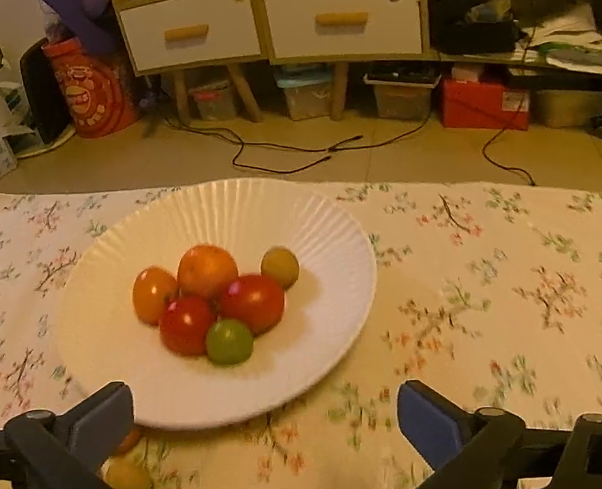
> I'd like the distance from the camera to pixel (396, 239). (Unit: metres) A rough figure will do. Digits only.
0.36
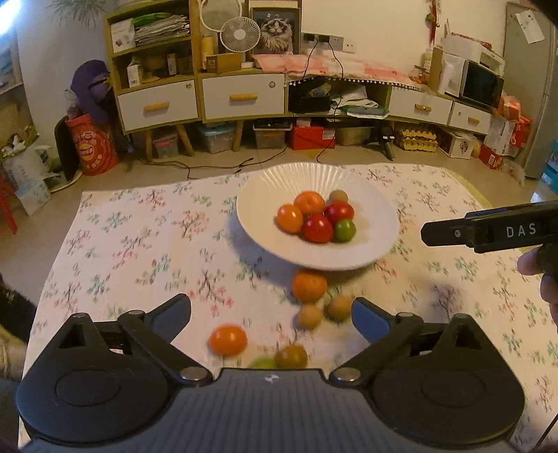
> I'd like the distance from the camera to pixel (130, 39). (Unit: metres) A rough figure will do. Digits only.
0.74
